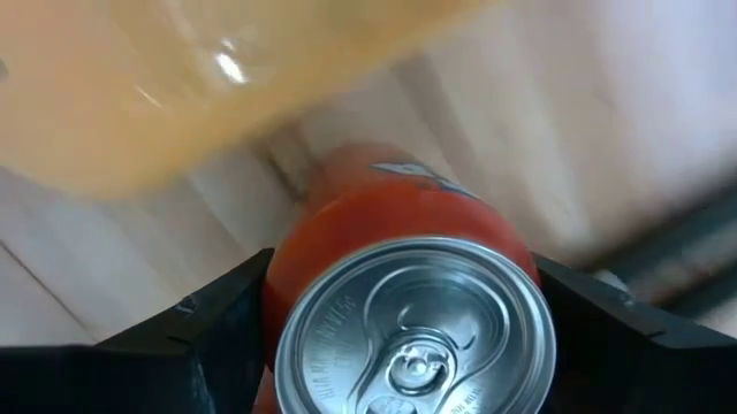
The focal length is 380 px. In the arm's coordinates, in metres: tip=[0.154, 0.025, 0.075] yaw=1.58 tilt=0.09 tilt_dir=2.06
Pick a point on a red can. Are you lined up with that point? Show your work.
Red can: at (397, 246)
Where the gripper would land: (403, 270)
Gap right in the image ≈ -0.008 m
Gap up in the image ≈ 0.023 m
Image right, in the arm's axes = (cos(yaw), sin(yaw)) = (cos(1.58), sin(1.58)) = (-0.009, 1.000)
Image up, in the arm's axes = (-sin(yaw), cos(yaw)) = (-1.000, -0.009)
Move = gap right * image right + gap up * image up = -0.008 * (-0.009, 1.000) + 0.023 * (-1.000, -0.009) = (-0.023, -0.008) m
Goal = tip + move = (0.154, 0.025) + (-0.023, -0.008) = (0.131, 0.017) m
Length of the move = sqrt((-0.023)^2 + (-0.008)^2) = 0.024 m
Lined up (within 0.02 m)? 0.024 >= 0.02, so no
